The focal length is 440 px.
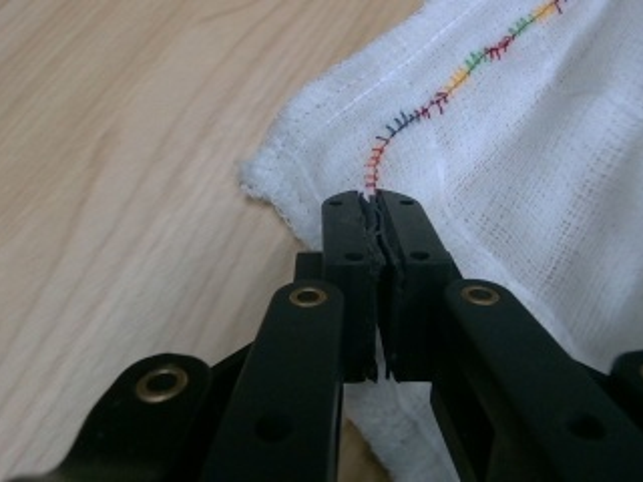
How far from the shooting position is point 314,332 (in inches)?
2.69

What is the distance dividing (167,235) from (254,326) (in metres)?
0.03

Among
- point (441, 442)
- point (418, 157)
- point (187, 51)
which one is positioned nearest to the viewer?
point (441, 442)

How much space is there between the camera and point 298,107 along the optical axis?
111mm

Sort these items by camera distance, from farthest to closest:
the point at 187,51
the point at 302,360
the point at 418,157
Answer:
the point at 187,51 > the point at 418,157 > the point at 302,360

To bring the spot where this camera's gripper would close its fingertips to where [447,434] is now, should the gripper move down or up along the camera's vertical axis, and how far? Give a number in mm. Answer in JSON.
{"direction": "down", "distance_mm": 27}

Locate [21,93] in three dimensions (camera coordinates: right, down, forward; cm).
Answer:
(-8.4, -4.2, 12.4)

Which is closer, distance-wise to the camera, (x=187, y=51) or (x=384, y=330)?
(x=384, y=330)

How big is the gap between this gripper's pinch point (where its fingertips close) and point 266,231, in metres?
0.03

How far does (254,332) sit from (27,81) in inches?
3.83

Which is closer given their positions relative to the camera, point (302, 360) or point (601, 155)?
point (302, 360)

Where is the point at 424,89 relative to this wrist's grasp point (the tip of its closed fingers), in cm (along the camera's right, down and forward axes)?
(1.3, -4.7, 0.3)

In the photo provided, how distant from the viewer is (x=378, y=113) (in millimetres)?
111

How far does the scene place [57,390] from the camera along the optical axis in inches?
3.97

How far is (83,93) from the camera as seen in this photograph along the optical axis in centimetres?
12.4

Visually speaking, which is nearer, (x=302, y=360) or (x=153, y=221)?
(x=302, y=360)

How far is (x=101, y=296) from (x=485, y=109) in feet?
0.36

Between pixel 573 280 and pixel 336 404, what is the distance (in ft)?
0.23

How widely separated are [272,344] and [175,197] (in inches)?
2.53

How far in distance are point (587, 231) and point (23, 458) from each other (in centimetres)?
13.8

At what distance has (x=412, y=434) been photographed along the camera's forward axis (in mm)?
86

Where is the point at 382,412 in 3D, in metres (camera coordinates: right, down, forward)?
(0.012, 0.035, 0.088)

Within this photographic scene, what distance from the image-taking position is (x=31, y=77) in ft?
0.41

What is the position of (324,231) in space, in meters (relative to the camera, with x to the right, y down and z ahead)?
(0.001, -0.002, 0.091)

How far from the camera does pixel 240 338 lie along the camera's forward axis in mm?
105

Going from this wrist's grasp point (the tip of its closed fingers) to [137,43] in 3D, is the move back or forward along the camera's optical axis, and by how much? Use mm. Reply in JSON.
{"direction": "forward", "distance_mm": 18}

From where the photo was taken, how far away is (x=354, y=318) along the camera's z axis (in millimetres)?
84
